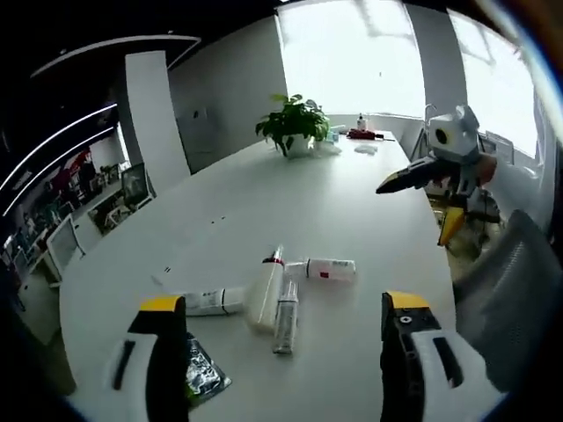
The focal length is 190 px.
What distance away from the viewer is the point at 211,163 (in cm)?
324.6

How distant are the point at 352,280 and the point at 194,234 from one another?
0.424m

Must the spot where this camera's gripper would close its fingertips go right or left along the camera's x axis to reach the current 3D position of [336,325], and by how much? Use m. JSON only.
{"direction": "right", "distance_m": 0.079}

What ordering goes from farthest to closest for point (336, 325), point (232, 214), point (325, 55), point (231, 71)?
point (231, 71), point (325, 55), point (232, 214), point (336, 325)

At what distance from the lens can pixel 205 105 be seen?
2.633 metres

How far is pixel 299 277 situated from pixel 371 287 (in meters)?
0.131

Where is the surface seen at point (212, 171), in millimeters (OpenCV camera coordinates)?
(-419, -227, 1003)

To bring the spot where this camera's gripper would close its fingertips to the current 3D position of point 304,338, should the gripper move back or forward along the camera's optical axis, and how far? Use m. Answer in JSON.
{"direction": "forward", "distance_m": 0.095}

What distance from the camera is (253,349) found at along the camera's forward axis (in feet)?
0.693

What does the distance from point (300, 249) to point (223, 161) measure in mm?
1000

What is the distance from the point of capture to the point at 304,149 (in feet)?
3.066

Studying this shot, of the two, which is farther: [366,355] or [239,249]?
[239,249]

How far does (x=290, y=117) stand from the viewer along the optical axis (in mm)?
838

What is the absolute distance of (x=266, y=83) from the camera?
2.128 meters

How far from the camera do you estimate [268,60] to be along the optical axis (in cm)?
191.4

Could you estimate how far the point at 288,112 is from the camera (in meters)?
0.836

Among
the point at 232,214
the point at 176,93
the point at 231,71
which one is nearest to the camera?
the point at 232,214

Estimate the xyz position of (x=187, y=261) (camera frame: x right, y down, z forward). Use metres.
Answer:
(-0.232, 0.121, 0.389)

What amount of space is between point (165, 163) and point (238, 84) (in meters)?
1.613

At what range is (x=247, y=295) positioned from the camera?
27.7cm

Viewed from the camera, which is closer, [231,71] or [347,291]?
[347,291]

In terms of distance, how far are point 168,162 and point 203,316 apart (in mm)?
2771

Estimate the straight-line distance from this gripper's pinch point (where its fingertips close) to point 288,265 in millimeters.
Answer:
226

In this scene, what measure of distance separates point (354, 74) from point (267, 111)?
4.230 ft

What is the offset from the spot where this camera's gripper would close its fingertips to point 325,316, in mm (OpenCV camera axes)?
(65, 111, 121)

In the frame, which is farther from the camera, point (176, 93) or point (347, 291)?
point (176, 93)

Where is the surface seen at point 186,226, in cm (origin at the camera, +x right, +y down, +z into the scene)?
(-31.4, 4.9, 53.0)
